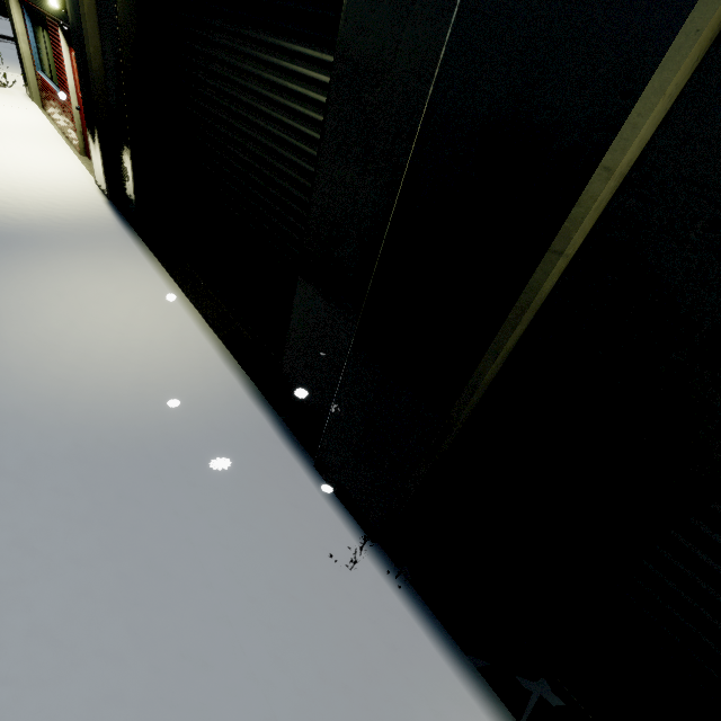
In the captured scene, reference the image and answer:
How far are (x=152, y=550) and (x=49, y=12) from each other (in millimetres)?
11424

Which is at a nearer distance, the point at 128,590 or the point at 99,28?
the point at 128,590

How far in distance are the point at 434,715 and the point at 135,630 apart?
2.02m

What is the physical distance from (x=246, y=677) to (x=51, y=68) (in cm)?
1419

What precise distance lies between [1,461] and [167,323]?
2.24 metres

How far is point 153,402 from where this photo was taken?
367cm

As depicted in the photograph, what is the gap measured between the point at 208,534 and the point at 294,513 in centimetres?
70

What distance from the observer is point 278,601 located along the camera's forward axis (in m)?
2.63

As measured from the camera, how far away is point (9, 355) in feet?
12.0

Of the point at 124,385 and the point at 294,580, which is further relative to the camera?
the point at 124,385

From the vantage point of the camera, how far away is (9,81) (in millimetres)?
12109

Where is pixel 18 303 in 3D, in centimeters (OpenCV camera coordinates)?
(-403, -67, 425)

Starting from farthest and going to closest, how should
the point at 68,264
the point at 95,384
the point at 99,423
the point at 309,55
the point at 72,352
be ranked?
the point at 68,264, the point at 72,352, the point at 95,384, the point at 99,423, the point at 309,55

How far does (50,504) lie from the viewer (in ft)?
8.93

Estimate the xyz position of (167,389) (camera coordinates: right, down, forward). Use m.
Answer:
(-2.07, 0.31, 3.87)

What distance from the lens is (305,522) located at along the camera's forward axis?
3.14 meters

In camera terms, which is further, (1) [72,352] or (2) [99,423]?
(1) [72,352]

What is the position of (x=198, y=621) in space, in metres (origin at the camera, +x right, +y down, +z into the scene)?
(-1.09, 1.75, 2.42)

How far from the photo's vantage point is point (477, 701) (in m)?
2.49

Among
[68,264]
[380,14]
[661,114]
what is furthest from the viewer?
[68,264]

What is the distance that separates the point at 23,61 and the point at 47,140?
4.34 meters

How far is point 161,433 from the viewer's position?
3445 mm

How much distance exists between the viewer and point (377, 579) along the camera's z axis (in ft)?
9.64
